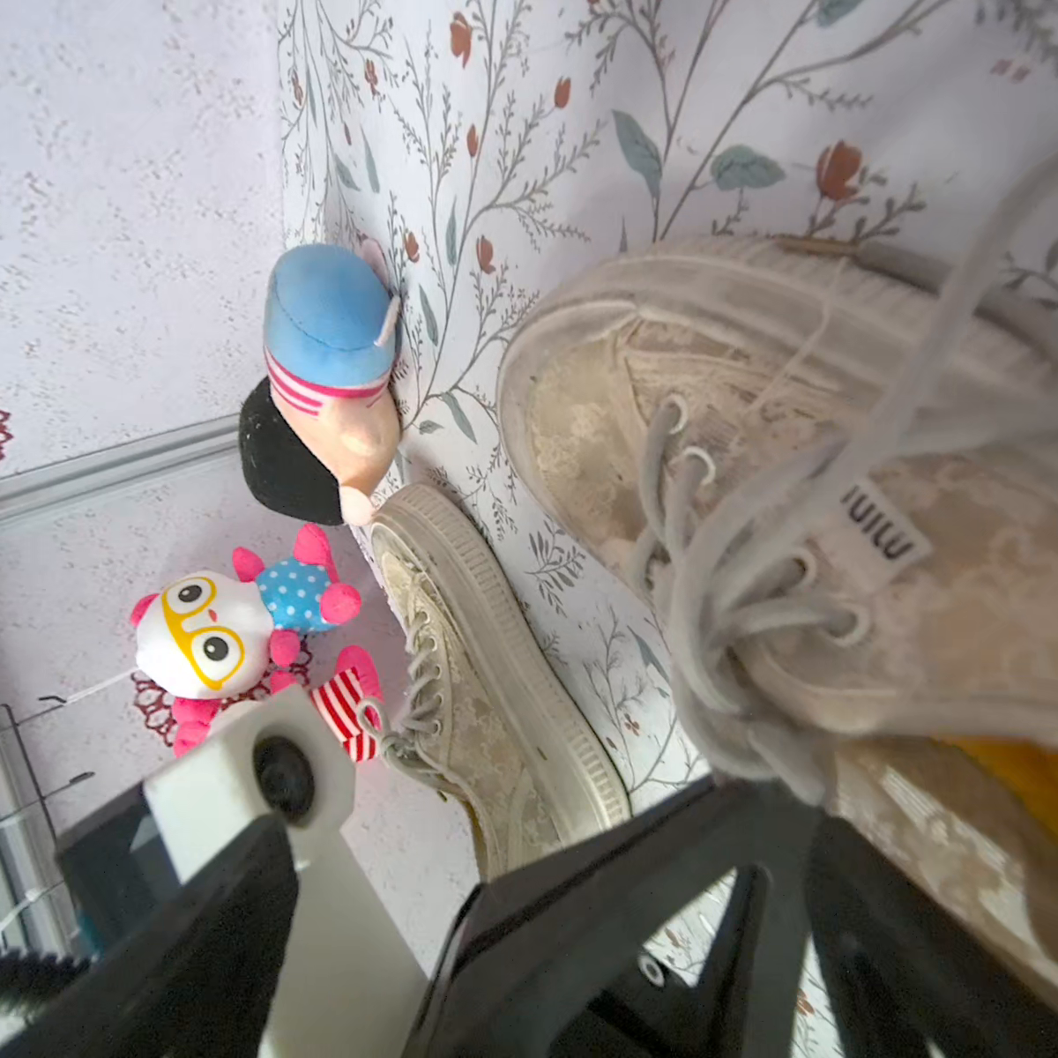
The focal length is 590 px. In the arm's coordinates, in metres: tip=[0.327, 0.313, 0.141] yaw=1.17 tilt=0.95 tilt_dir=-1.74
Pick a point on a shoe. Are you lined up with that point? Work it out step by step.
Shoe: at (489, 736)
Where the gripper would land, going straight down: (942, 545)
Gap right in the picture ≈ -0.146 m
Gap up in the picture ≈ -0.200 m
Picture right, in the arm's axes = (cos(yaw), sin(yaw)) = (cos(1.17), sin(1.17)) = (0.390, 0.921)
Picture up, in the arm's axes = (-sin(yaw), cos(yaw)) = (-0.921, 0.390)
Move = gap right × picture right + gap up × picture up = -0.146 × (0.390, 0.921) + (-0.200) × (-0.921, 0.390) = (0.127, -0.212) m
Target = tip + move = (0.327, 0.313) + (0.127, -0.212) = (0.454, 0.101) m
Distance to move = √(0.127² + (-0.212)²) = 0.247 m
Lined up (within 0.02 m)? 0.247 ≥ 0.02, so no
